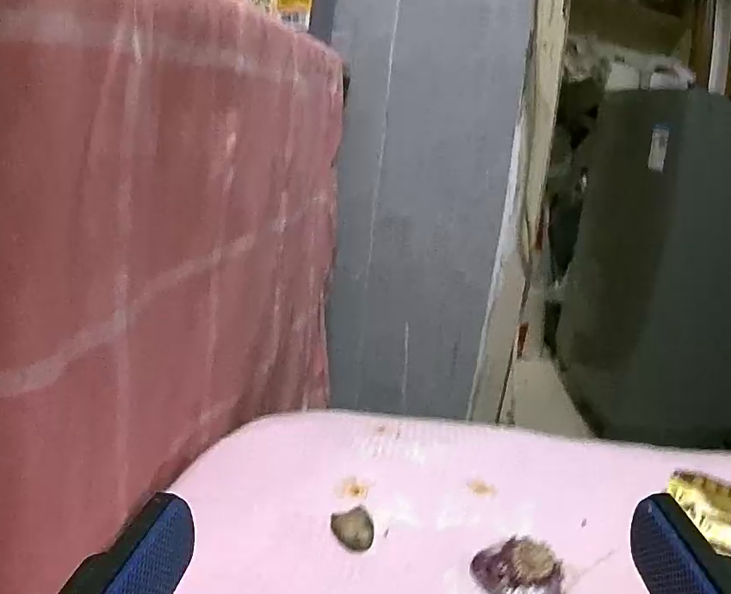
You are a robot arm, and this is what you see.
How much greater is the camera distance to pixel (596, 228) than to pixel (351, 510)? Answer: 108.1 centimetres
I need to know which is nearer the camera, pixel (393, 163) or pixel (697, 287). Answer: pixel (393, 163)
Can you tell how far pixel (580, 329) is from the camera? Answer: 136.1 centimetres
How far does pixel (351, 510) sit from pixel (215, 223)? Answer: 16.5 centimetres
